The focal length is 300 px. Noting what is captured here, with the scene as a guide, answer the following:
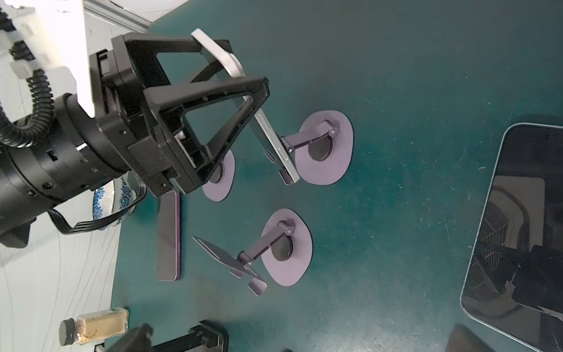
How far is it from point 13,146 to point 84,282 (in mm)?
649

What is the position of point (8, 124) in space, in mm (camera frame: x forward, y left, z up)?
(174, 151, 27)

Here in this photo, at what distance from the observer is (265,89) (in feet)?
0.711

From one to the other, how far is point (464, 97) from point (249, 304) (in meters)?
0.342

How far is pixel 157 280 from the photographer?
58.6 cm

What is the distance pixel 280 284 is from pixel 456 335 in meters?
0.305

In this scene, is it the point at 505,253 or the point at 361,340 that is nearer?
the point at 505,253

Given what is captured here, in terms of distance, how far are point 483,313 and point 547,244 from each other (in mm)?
68

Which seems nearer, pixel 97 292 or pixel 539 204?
pixel 539 204

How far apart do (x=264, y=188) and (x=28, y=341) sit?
635 millimetres

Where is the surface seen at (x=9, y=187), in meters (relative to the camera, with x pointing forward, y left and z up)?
(0.190, 0.164, -0.006)

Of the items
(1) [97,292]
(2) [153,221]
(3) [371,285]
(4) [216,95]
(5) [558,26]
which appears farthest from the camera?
(1) [97,292]

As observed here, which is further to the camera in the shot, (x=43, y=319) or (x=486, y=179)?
(x=43, y=319)

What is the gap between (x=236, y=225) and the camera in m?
0.452

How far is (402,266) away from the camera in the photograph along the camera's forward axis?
283 mm

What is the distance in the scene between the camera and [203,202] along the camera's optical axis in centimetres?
51.4

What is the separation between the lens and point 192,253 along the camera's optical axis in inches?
20.53

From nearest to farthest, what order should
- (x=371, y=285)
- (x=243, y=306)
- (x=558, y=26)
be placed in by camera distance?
1. (x=558, y=26)
2. (x=371, y=285)
3. (x=243, y=306)

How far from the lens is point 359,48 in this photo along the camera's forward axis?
1.135 feet

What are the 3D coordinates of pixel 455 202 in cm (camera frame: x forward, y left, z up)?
(25.9, -15.3, -2.2)

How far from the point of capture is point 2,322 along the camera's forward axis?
2.050 feet

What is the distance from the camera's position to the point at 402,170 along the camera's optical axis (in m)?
0.294

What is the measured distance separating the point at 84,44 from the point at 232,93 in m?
0.086
